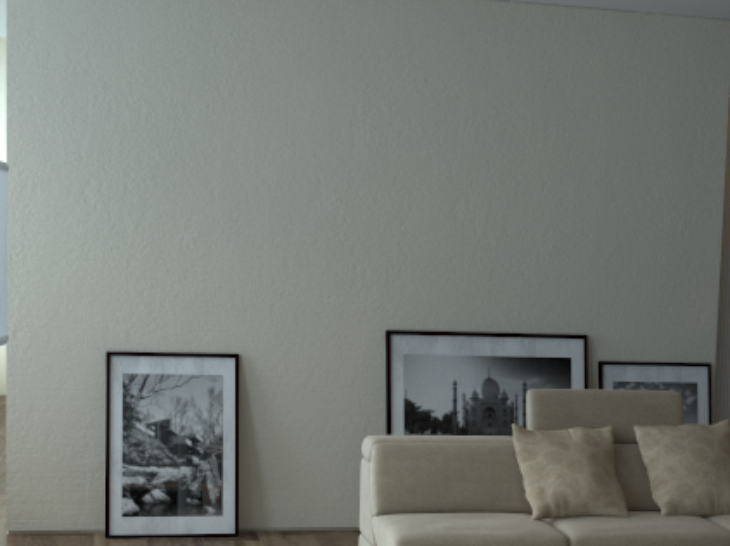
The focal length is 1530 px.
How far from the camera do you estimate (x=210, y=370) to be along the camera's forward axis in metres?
8.46

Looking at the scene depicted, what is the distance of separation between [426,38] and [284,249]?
141cm

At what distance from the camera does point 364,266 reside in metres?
8.62

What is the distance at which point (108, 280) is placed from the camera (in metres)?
8.39

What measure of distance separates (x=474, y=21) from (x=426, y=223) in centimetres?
115

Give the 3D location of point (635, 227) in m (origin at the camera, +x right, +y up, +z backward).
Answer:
(1.57, 0.27, -8.89)

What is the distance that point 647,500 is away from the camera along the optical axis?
7159 mm

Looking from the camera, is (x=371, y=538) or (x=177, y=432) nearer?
(x=371, y=538)

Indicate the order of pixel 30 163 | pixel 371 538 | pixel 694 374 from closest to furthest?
pixel 371 538 → pixel 30 163 → pixel 694 374

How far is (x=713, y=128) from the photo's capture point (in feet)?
29.4

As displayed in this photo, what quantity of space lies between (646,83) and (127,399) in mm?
3432

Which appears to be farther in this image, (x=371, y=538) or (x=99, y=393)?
(x=99, y=393)

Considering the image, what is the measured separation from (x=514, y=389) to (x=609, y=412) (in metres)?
1.42

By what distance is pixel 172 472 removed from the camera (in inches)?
329

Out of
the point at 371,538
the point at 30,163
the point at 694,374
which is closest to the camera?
the point at 371,538

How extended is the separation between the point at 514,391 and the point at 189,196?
210cm

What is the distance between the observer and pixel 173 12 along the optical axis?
8.43m

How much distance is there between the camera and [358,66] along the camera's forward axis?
8599 mm

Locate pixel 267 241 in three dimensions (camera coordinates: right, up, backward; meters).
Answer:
(-0.53, 0.17, -8.53)

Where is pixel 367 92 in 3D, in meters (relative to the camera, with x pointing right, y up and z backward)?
(0.02, 0.98, -8.61)

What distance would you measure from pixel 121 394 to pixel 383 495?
1.99 meters

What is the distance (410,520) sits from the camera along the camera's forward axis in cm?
674
